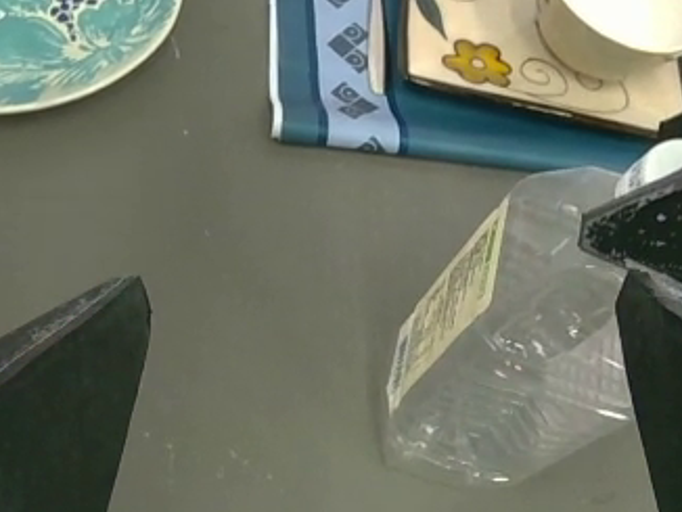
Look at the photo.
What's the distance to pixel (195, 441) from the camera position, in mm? 407 mm
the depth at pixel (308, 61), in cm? 52.3 cm
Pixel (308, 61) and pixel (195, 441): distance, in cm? 25.0 cm
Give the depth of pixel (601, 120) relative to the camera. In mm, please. 533 mm
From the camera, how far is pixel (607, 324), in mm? 279 mm
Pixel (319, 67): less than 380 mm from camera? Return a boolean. False
